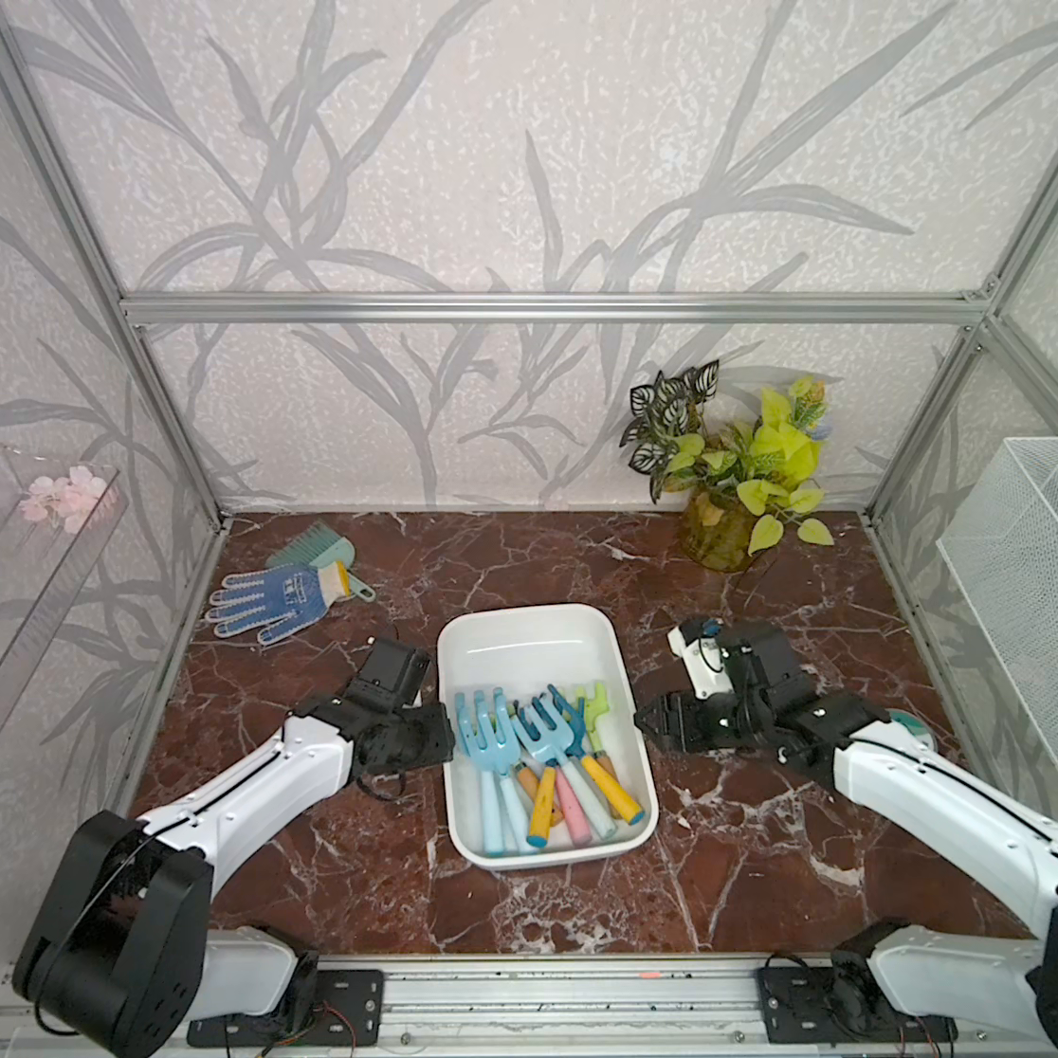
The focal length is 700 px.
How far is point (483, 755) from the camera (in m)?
0.903
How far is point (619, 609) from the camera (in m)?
1.102
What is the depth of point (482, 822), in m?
0.869
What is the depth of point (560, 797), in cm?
88.5
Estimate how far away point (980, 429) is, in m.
1.017
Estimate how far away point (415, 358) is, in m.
1.046
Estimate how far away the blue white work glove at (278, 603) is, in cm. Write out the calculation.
Physical size ~ 22.8 cm
Opposite edges: (205, 616), (350, 590)
Size in the image = sqrt((350 - 205)**2 + (616 - 590)**2) = 147 px
Depth = focal length * physical size / size in the image = 700 * 22.8 / 147 = 108.6 cm
